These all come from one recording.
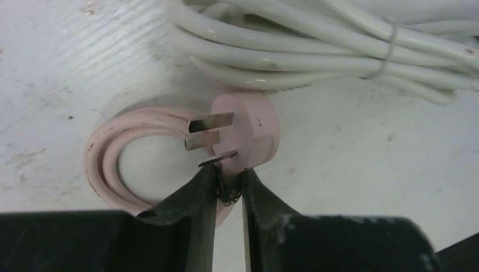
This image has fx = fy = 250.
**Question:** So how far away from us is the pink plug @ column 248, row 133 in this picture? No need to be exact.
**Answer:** About 12 cm.

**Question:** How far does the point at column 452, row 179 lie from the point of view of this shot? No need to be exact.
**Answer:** About 21 cm.

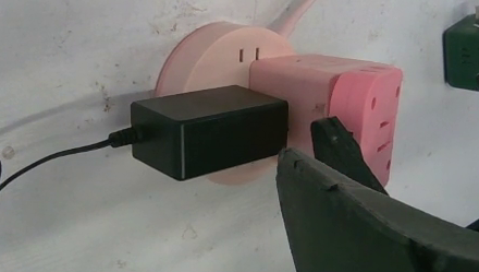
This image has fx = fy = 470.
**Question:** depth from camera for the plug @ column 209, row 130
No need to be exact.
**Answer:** About 22 cm.

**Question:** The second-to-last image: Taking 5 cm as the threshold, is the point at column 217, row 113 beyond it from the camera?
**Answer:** Yep.

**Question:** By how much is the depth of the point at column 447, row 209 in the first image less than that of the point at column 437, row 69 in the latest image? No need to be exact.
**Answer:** 26 cm.

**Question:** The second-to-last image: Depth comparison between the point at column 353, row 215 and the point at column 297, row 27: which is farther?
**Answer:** The point at column 353, row 215.

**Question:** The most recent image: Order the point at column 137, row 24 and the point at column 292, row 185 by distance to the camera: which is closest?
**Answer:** The point at column 292, row 185.

